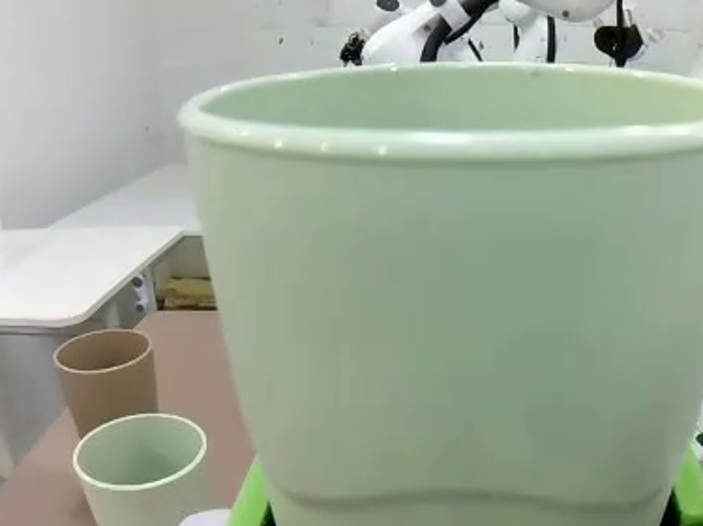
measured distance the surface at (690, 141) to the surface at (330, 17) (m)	3.55
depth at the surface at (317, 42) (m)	3.41
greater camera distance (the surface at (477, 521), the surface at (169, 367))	surface at (169, 367)
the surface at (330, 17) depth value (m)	3.38
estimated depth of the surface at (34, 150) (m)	2.31
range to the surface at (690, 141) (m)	0.06
